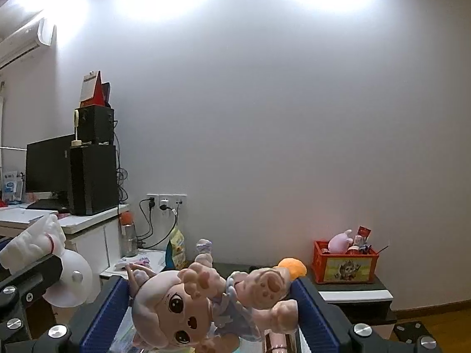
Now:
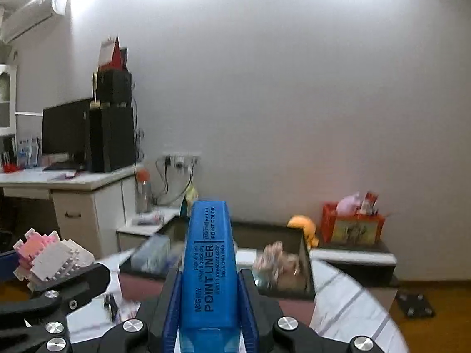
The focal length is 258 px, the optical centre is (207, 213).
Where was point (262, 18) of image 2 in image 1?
[247, 50]
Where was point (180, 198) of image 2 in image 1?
[165, 241]
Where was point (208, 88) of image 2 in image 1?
[192, 125]
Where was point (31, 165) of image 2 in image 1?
[16, 201]
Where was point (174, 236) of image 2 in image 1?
hidden
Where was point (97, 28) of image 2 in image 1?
[82, 60]
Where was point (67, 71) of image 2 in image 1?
[52, 105]
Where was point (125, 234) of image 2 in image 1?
[108, 278]
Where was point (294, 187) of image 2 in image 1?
[283, 226]
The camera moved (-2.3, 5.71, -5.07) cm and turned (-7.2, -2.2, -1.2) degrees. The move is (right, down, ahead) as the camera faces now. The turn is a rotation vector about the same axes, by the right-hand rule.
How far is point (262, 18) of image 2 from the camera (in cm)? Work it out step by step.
In image 1: (247, 50)
Lens distortion: too large to triangulate
Depth by eye ≈ 112.2 cm
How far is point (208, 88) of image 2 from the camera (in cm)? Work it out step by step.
In image 1: (192, 125)
Lens distortion: too large to triangulate
Depth by eye ≈ 133.9 cm
